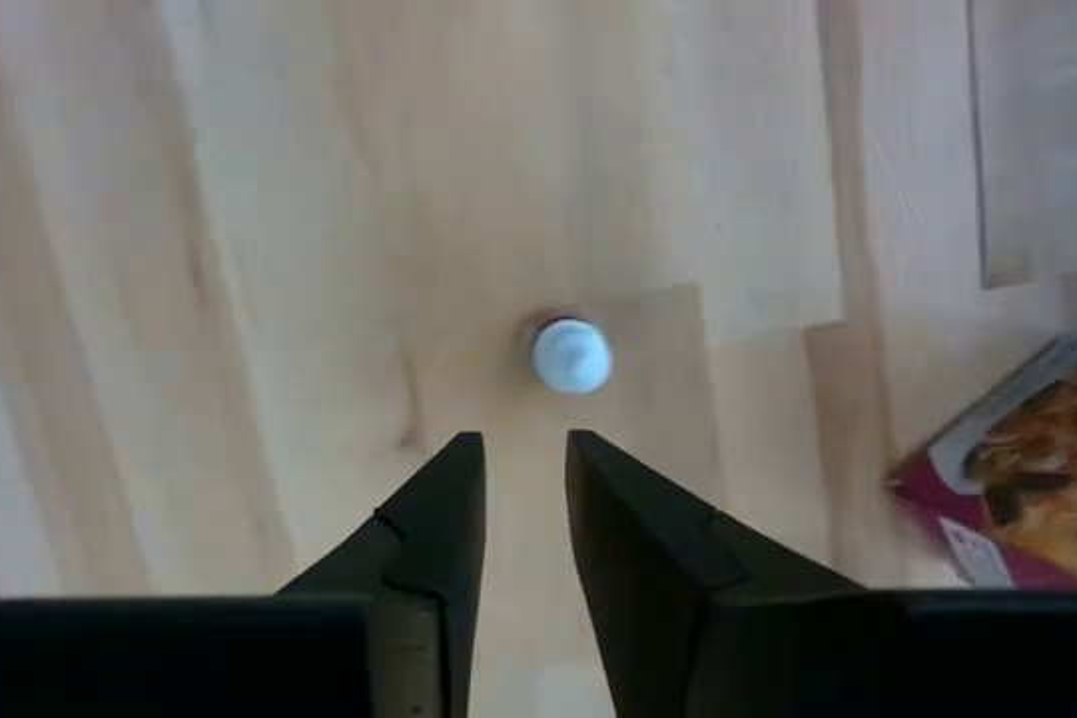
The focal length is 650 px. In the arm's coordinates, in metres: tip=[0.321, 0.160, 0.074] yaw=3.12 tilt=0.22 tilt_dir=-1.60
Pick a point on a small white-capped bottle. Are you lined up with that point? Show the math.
Small white-capped bottle: pixel (571, 354)
Spot straight below the gripper: (511, 381)
Error right in the image ~ 0.013 m
Error up in the image ~ 0.012 m
Image right, in the arm's axes = (cos(yaw), sin(yaw)) = (cos(3.12), sin(3.12)) = (-1.000, 0.022)
Image up, in the arm's axes = (-sin(yaw), cos(yaw)) = (-0.022, -1.000)
Move = error right * image right + error up * image up = 0.013 * (-1.000, 0.022) + 0.012 * (-0.022, -1.000) = (-0.013, -0.012) m
Target = tip + move = (0.321, 0.160) + (-0.013, -0.012) = (0.308, 0.148) m
Length of the move = sqrt((-0.013)**2 + (-0.012)**2) = 0.018 m
Lined up (within 0.02 m)? 0.018 < 0.02, so yes
